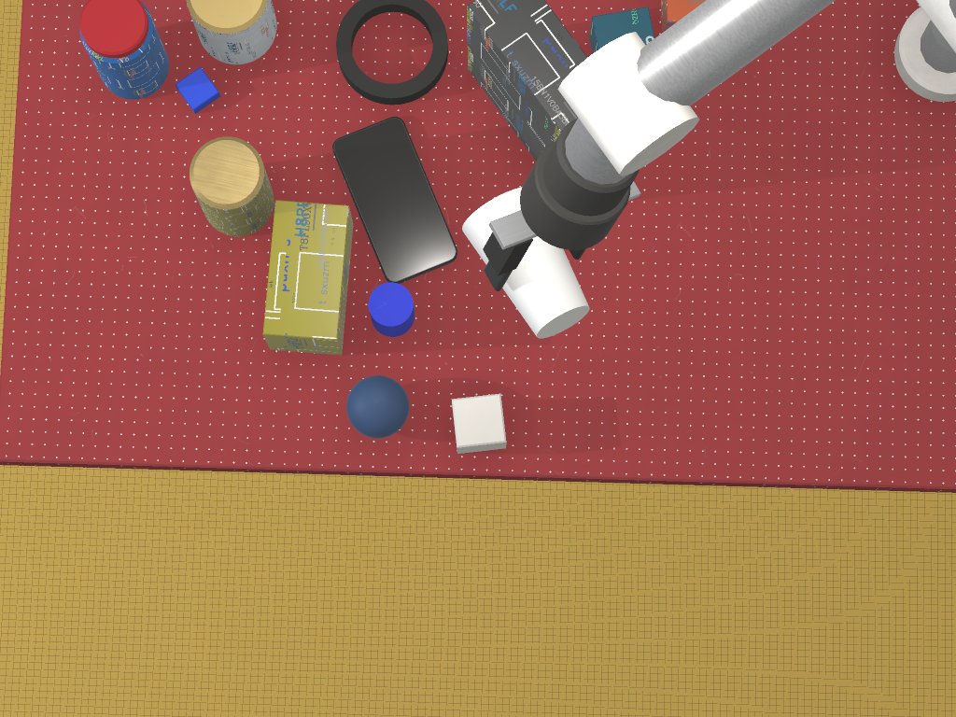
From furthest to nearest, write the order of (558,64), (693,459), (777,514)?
(777,514), (693,459), (558,64)

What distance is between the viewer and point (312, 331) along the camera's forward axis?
2370 mm

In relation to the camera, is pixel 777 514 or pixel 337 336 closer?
pixel 337 336

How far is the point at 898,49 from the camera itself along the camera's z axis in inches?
97.15

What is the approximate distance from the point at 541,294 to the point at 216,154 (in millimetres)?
425

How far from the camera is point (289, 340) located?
7.841 feet

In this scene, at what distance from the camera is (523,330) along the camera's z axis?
2.454m

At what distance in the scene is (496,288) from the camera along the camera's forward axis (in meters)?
2.072

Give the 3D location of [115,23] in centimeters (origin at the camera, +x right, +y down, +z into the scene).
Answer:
(-31.8, -29.4, 234.7)

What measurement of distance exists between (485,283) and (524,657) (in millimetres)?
783

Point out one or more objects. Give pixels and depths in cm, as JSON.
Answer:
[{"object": "cup", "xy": [535, 274], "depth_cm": 206.6}]

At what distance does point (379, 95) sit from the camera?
2465mm

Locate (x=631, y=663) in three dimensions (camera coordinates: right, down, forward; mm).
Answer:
(179, 356, 3120)

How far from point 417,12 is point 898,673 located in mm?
1086

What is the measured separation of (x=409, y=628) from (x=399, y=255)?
786mm

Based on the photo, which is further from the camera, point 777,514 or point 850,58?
point 777,514

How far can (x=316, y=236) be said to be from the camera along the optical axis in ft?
7.821

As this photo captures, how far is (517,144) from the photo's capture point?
2482 millimetres
